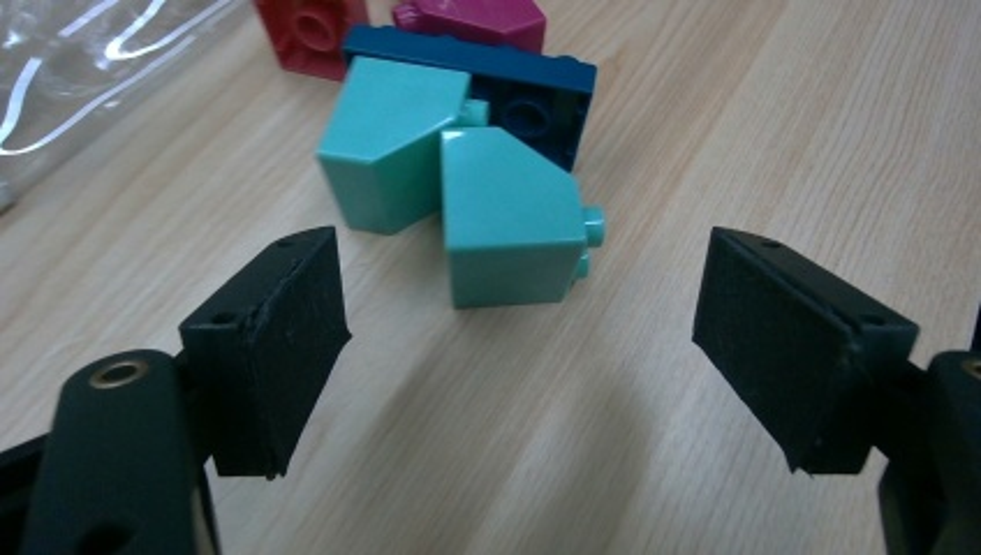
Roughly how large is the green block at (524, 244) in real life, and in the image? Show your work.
Physical size ≈ 3.8 cm
Endpoints: (519, 142), (528, 301)
Apparent size = √((528 − 519)² + (301 − 142)²) = 159 px
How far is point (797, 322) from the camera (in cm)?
7.5
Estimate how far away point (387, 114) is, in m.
0.12
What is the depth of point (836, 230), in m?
0.14
